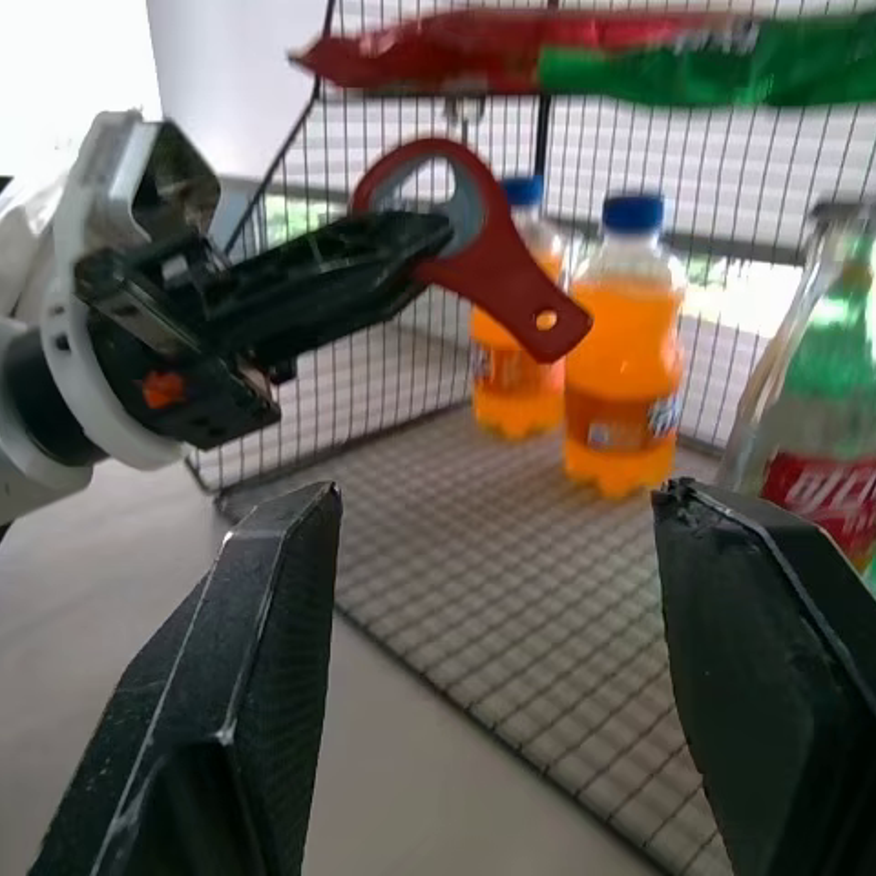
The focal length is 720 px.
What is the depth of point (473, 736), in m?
0.263
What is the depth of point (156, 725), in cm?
5.9
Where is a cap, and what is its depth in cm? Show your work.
Pixel: (630, 214)
Opposite edges: (603, 213), (663, 213)
Span in the image = 663 - 603 = 60 px
Actual span: about 2.8 cm
Distance = focal length * actual span / span in the image = 720 * 2.8 / 60 = 33.6 cm
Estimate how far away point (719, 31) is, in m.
0.211
